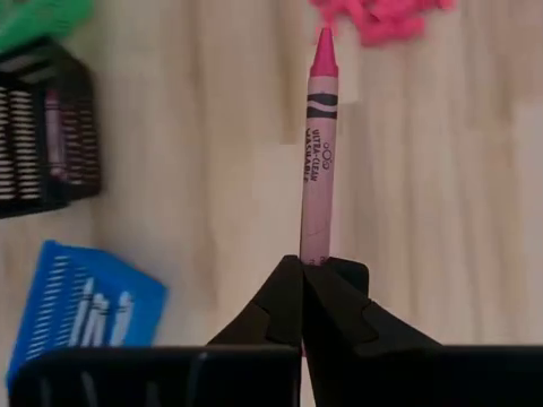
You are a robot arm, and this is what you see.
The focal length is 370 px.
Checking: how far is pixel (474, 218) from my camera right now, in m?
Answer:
around 0.25m
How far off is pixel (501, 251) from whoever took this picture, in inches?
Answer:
around 10in
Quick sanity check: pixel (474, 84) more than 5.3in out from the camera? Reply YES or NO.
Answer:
YES
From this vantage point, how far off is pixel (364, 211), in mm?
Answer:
around 276mm
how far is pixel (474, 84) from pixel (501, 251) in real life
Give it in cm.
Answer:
around 11cm
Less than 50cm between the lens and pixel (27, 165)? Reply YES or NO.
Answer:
YES
